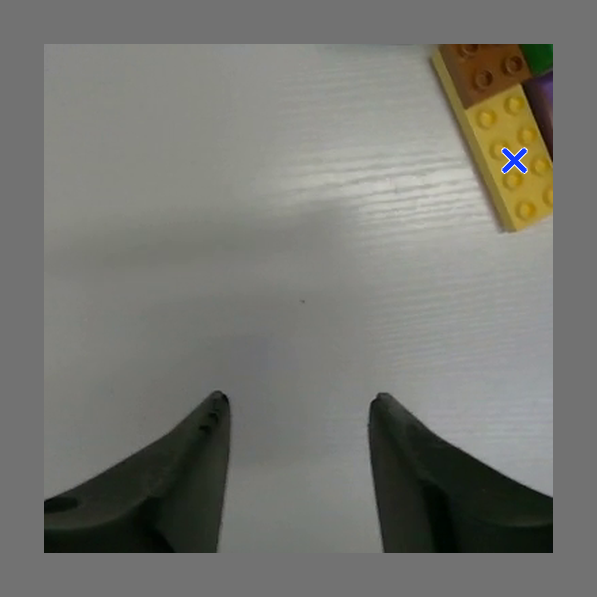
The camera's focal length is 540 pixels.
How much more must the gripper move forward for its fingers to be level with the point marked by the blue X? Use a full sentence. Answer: Measured along the approach axis, the fingertips are short of the point marked by the blue X by 14.5 cm.
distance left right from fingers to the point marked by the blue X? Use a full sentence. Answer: Measured sideways from the fingers, the position of the point marked by the blue X is 10.4 cm to the right.
